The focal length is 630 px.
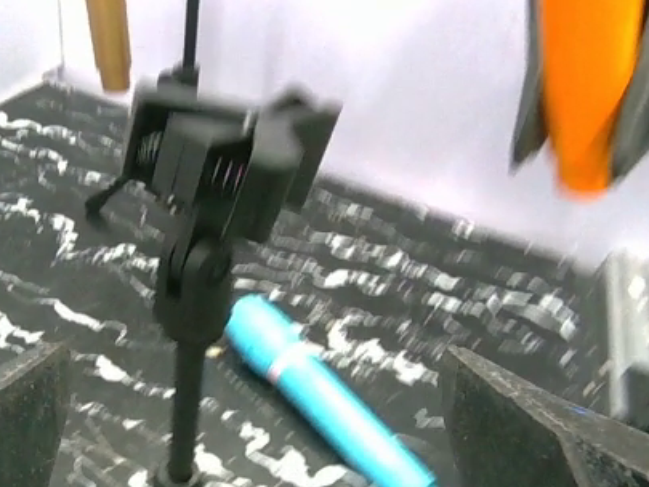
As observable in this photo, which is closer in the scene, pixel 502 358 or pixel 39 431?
pixel 39 431

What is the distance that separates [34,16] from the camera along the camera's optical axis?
771 millimetres

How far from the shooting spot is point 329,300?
1.936 ft

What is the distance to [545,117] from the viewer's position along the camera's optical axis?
0.272m

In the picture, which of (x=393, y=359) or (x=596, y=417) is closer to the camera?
(x=596, y=417)

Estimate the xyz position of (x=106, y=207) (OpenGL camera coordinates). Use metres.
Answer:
(-0.223, 0.037, -0.628)

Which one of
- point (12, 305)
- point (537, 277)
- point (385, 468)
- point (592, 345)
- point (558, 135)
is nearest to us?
point (558, 135)

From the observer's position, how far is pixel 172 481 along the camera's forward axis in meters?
0.253

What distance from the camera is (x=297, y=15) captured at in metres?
0.705

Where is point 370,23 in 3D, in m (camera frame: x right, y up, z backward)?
(0.047, 0.232, -0.686)

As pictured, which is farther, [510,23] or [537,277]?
[537,277]

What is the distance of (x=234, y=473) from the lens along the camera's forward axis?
1.391 feet

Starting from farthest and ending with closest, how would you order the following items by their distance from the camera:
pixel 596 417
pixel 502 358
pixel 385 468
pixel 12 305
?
pixel 502 358 > pixel 12 305 > pixel 385 468 > pixel 596 417

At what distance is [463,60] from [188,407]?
1.810ft

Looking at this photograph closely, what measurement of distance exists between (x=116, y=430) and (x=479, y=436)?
0.363 meters

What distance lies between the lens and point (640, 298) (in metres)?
0.704

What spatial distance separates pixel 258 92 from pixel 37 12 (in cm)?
30.2

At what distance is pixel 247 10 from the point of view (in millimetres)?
721

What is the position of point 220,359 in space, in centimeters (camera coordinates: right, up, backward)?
(-8.5, -9.5, -50.3)

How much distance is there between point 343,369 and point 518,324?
19.8cm

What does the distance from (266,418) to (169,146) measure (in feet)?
1.129

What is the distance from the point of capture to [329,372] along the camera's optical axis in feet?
1.700

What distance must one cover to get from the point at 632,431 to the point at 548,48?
18.2 centimetres
